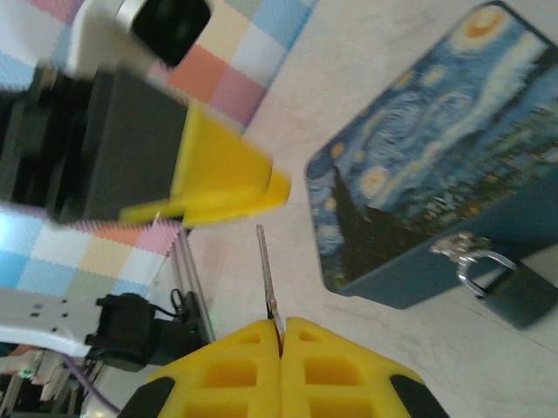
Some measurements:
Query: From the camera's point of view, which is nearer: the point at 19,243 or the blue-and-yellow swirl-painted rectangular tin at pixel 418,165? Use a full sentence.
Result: Of the point at 19,243 and the blue-and-yellow swirl-painted rectangular tin at pixel 418,165, nearest the camera position is the blue-and-yellow swirl-painted rectangular tin at pixel 418,165.
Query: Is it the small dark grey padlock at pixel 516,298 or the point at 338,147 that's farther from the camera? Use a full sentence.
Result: Checking the small dark grey padlock at pixel 516,298 against the point at 338,147, the farther from the camera turns out to be the point at 338,147.
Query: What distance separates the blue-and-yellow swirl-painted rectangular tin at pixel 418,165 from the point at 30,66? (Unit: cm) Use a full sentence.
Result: distance from the blue-and-yellow swirl-painted rectangular tin at pixel 418,165 to the point at 30,66 is roughly 63.4 cm
